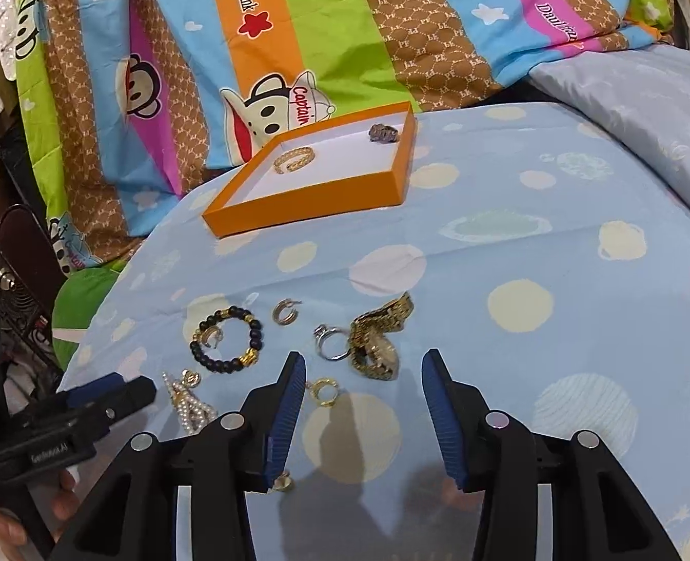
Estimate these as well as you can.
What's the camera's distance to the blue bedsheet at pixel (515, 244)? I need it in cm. 17.3
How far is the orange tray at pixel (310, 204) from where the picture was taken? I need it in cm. 26.5
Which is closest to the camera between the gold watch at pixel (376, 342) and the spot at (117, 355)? gold watch at pixel (376, 342)
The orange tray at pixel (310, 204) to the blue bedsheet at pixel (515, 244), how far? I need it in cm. 16.7
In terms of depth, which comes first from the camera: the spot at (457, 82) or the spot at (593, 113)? spot at (593, 113)
